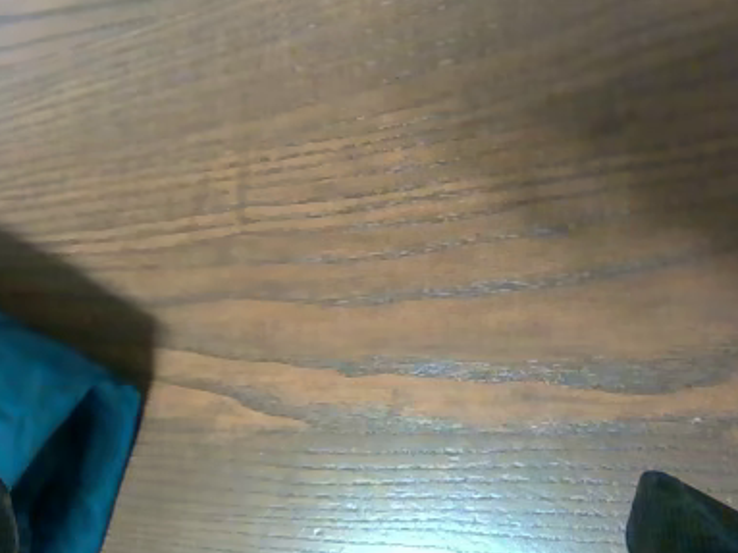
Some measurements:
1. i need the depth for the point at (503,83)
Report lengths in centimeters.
22.6
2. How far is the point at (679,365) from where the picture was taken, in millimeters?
195
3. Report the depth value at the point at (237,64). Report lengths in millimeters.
271
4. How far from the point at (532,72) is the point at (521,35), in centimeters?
1.4
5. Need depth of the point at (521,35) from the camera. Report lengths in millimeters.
225
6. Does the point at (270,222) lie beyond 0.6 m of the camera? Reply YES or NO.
NO.
